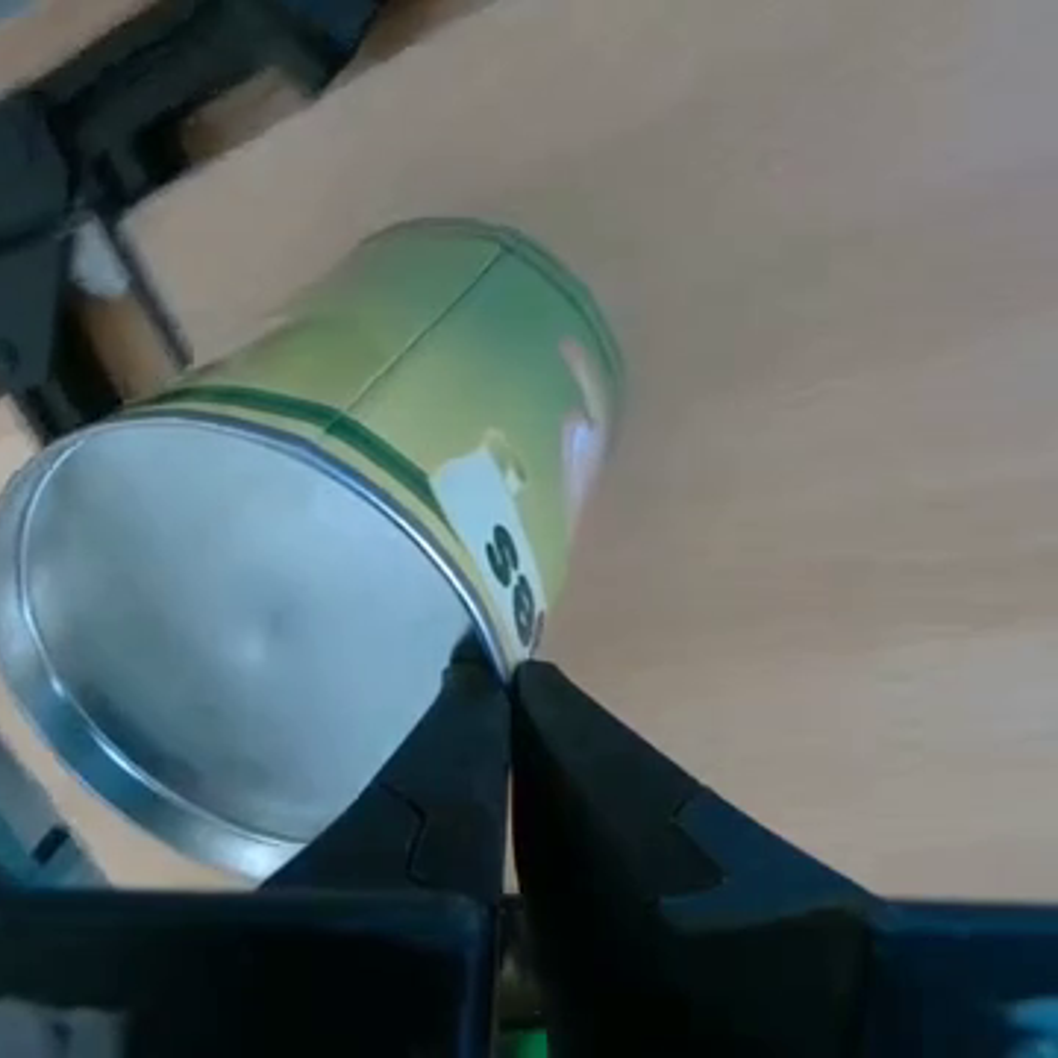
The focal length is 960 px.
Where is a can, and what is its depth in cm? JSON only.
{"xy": [260, 545], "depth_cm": 11.7}
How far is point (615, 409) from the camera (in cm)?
17.9
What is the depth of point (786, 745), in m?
0.212
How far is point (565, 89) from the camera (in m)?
0.158
